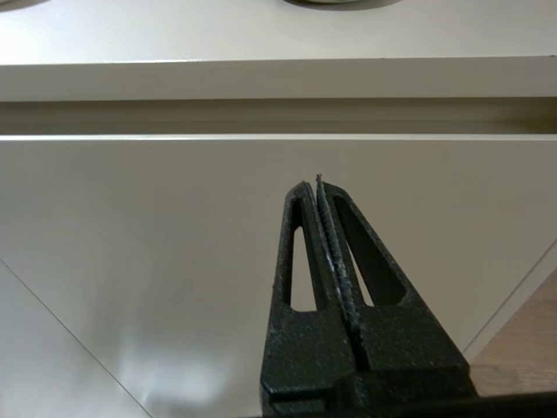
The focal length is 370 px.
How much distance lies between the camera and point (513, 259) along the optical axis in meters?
0.358

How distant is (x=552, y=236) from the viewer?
0.335 metres

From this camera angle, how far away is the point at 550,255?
13.97 inches

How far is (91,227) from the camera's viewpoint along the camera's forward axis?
358 millimetres

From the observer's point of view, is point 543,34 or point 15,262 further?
point 15,262

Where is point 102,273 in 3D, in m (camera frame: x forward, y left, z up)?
(0.419, 0.200, -0.073)

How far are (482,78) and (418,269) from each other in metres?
0.192

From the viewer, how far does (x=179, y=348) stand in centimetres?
57.2

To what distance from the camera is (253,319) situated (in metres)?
0.481

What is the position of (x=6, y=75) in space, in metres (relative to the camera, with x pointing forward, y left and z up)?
(0.259, 0.195, 0.095)

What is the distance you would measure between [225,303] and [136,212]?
6.91 inches

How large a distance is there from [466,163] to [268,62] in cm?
16.2

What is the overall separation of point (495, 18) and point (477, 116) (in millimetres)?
70

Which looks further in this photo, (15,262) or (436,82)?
(15,262)

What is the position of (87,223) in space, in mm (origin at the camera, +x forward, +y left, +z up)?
(354, 184, -14)

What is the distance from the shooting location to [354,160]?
0.280m

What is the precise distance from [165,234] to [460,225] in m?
0.269

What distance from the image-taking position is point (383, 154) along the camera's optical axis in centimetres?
27.6

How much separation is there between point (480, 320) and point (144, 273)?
1.305ft

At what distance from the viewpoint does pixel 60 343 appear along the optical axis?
586mm
